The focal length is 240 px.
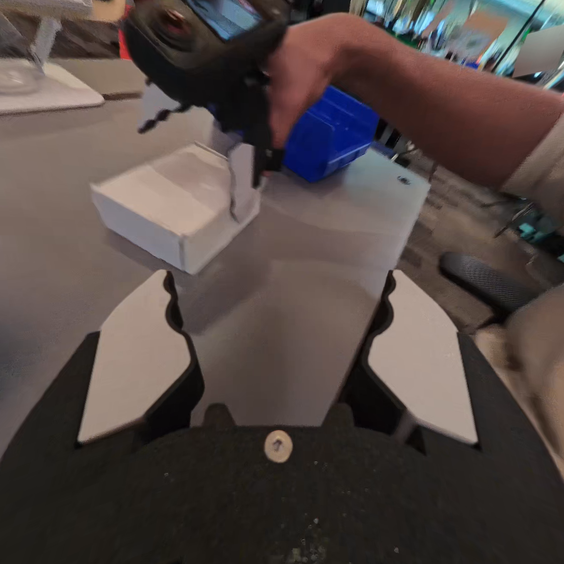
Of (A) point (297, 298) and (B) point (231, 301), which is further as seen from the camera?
(A) point (297, 298)

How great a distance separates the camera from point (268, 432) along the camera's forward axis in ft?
0.167

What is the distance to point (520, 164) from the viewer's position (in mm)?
261

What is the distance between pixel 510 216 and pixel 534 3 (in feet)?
10.328

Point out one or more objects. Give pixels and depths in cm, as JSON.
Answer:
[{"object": "blue plastic bin", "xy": [329, 137], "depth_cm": 37.3}, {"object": "white mailer box", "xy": [162, 198], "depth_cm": 24.1}, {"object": "grey table", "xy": [305, 244], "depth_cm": 34.2}, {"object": "chair armrest", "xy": [482, 283], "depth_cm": 37.7}]

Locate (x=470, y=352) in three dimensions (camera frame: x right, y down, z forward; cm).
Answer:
(5.9, 2.2, 7.4)

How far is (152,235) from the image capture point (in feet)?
0.769

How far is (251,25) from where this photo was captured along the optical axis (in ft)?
0.490

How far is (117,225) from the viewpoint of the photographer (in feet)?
0.814

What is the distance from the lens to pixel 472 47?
1739mm

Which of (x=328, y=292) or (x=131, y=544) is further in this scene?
(x=328, y=292)

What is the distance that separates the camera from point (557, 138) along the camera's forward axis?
0.239 m

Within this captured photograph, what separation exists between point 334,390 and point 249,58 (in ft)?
0.907

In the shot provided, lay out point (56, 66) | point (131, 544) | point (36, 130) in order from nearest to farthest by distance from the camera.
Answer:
point (131, 544), point (36, 130), point (56, 66)

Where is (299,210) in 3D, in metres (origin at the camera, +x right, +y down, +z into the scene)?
(0.029, -0.117, 0.387)

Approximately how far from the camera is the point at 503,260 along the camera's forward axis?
75.38 inches

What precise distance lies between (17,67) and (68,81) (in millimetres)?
66

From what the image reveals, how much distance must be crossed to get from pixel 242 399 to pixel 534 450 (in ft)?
0.604
